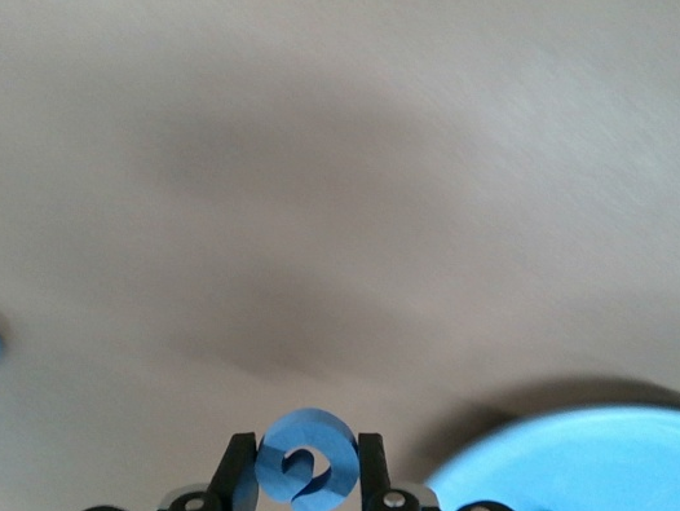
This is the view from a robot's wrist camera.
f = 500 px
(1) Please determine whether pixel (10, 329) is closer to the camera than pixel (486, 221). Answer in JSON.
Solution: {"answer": false}
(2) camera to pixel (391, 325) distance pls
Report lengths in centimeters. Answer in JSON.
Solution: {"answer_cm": 22}
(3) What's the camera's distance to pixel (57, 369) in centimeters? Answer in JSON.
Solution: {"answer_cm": 25}
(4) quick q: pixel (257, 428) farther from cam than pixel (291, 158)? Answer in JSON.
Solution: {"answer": true}
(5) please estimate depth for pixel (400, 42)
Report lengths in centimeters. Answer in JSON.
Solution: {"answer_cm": 19}
